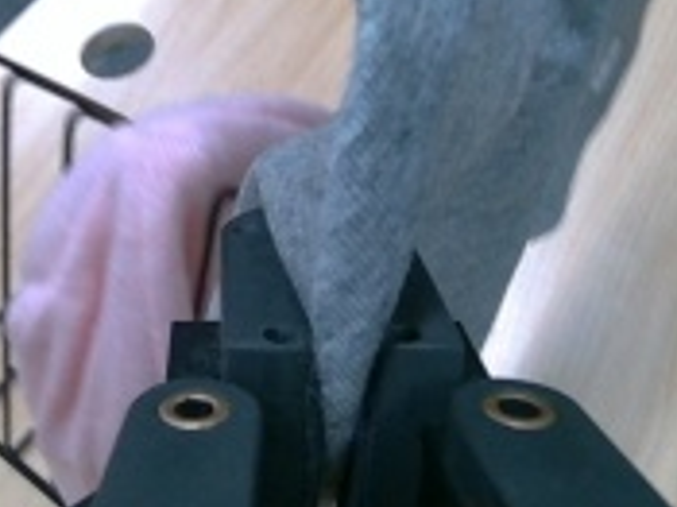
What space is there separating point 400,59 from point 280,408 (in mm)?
35

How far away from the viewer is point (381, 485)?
3.38 inches

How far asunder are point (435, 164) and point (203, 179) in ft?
0.492

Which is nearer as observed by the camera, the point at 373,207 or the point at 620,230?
the point at 373,207

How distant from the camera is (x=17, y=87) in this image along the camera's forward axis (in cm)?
51.4

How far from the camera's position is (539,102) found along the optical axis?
0.114 m

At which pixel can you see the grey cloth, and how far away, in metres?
[481,13], 0.083 metres

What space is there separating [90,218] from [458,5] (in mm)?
185

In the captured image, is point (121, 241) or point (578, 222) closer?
point (121, 241)

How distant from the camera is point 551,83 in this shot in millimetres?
111

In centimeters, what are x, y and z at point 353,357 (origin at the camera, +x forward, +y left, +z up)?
(8.7, -0.1, -1.1)

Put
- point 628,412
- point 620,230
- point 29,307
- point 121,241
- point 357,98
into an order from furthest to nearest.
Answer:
point 620,230 → point 628,412 → point 29,307 → point 121,241 → point 357,98

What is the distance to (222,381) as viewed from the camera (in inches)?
3.26

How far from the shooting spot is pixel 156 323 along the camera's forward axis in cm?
23.8

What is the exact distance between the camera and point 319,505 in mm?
91

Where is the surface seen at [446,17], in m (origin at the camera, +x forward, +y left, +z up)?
(0.079, -0.010, 0.022)

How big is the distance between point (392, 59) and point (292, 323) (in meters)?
0.028

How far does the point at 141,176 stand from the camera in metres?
0.231
